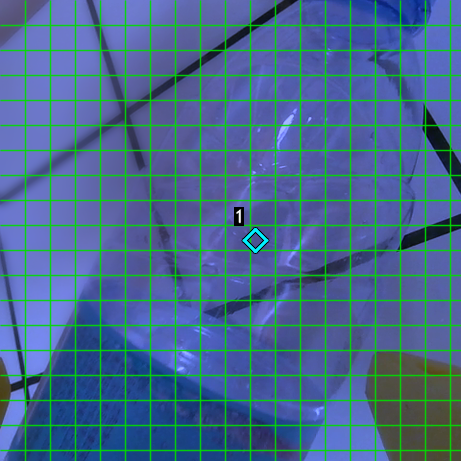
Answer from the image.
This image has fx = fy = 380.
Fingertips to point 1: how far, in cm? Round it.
I'd put it at 6 centimeters.

